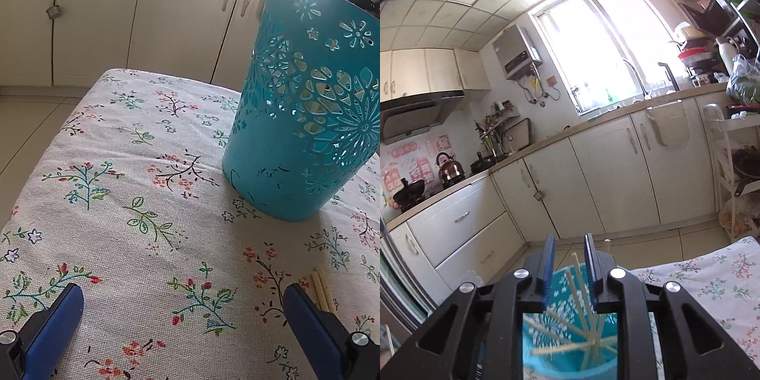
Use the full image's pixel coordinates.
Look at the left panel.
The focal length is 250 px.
(1) So which is further, the teal cut-out basket seen at (324, 127) or the floral tablecloth seen at (142, 212)?
Solution: floral tablecloth
(2) Give me the range from the camera to the surface at (60, 70). Give it in cm. Round it.
Solution: 95
(3) Which is the more faraway one, the surface at (82, 316) or the surface at (10, 124)?
Solution: surface at (10, 124)
(4) Looking at this photo, would you say the surface at (185, 358) is nearer to the camera than the surface at (241, 284)?
Solution: Yes.
